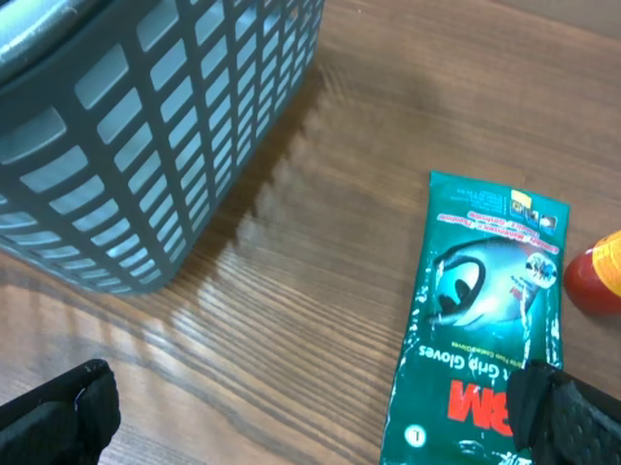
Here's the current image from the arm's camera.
Q1. Looking at the image, how far left or right of the fingertips is the teal packet in m? Answer in JSON. Count left as positive.
A1. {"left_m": -0.139}

Q2. Looking at the image, how far left or right of the fingertips is the grey plastic basket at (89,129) in m? Answer in JSON. Positive means left.
A2. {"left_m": 0.091}

Q3. Determine the axial distance between the fingertips and the grey plastic basket. Give it in m. Answer in JSON.
A3. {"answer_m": 0.096}

Q4. What's the distance to the teal packet from the camera position in m? Answer in JSON.
A4. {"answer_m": 0.355}

Q5. In the image, to point at the grey plastic basket, up or down for the end effector? Answer in JSON.
A5. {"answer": "up"}

